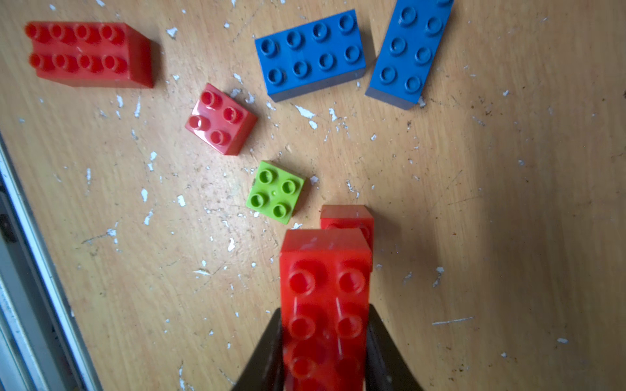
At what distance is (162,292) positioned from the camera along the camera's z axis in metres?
0.18

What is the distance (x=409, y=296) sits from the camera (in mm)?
172

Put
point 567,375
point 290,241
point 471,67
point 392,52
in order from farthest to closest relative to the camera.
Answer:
point 567,375, point 471,67, point 392,52, point 290,241

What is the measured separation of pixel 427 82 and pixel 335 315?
5.96 inches

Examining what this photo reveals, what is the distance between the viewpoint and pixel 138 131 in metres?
0.17

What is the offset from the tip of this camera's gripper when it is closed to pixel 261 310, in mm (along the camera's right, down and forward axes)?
(-45, 38, 84)

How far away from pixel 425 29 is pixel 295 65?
0.255 ft

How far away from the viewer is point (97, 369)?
0.19 m

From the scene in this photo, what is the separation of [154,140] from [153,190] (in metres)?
0.04

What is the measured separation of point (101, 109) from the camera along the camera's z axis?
0.539 ft

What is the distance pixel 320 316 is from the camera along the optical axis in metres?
0.07

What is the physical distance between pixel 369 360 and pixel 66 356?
0.31 meters

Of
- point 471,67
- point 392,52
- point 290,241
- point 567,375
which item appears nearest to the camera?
point 290,241

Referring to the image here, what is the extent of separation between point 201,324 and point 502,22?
0.30 m

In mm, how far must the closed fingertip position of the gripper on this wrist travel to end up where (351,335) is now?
28

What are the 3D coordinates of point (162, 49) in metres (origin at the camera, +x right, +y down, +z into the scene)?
(-0.111, -0.097, 0.157)

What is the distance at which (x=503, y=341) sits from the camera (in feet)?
0.57

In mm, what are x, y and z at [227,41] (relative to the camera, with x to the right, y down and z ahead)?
(-63, -100, 154)

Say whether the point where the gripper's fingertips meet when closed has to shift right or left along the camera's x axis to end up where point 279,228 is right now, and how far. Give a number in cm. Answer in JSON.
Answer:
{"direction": "left", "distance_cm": 2.9}

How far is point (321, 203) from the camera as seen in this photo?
165 mm

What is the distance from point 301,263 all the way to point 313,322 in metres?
0.02

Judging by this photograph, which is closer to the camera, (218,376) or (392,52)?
(392,52)

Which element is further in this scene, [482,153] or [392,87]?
[482,153]

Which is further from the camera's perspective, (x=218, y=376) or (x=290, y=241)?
(x=218, y=376)

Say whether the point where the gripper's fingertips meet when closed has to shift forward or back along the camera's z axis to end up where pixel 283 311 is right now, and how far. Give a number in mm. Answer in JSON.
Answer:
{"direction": "back", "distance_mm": 23}

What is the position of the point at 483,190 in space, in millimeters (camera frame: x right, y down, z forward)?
(121, -3, 159)

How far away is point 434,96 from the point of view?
0.15 m
